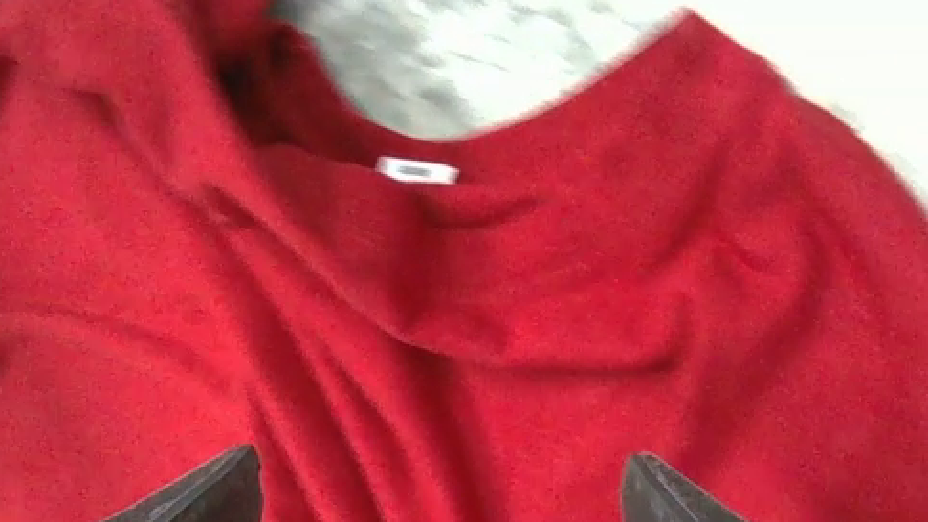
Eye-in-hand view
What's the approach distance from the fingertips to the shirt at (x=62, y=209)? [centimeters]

20.7 centimeters

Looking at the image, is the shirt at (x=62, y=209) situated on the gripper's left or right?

left

